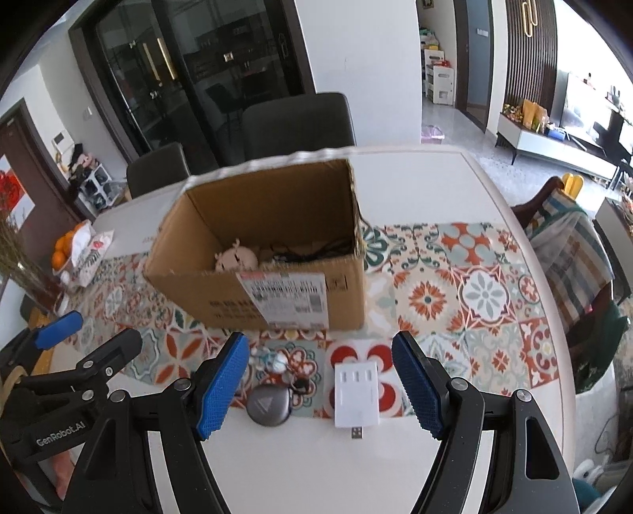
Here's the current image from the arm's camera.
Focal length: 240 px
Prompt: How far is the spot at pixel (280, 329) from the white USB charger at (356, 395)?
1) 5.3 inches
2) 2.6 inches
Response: 1) 5.3 inches

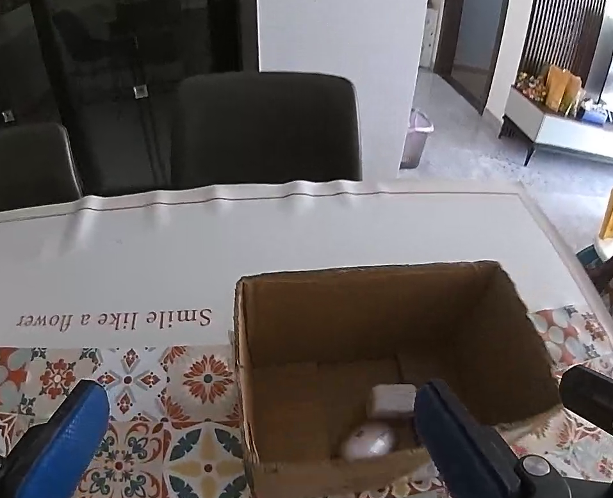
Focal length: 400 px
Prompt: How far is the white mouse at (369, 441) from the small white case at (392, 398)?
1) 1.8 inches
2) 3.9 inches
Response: 1) 1.8 inches

